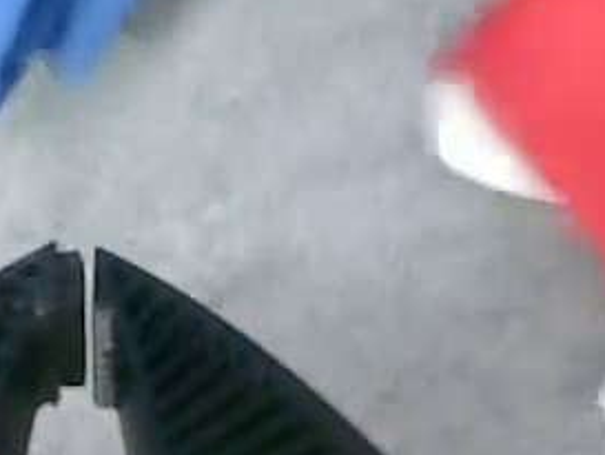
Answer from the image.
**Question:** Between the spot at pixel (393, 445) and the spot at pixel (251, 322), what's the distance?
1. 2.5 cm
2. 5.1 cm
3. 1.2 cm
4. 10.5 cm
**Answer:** 2

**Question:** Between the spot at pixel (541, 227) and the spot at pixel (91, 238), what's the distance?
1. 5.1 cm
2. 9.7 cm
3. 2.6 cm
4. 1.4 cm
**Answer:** 2

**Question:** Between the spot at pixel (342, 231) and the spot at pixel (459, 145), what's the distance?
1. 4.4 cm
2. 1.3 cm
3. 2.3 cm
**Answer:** 1

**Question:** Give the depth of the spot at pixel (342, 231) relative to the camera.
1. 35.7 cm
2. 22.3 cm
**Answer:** 2

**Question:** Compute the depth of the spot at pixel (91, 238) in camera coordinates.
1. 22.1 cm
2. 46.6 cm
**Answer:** 1

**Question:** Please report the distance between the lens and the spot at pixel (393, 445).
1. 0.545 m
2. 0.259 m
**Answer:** 2

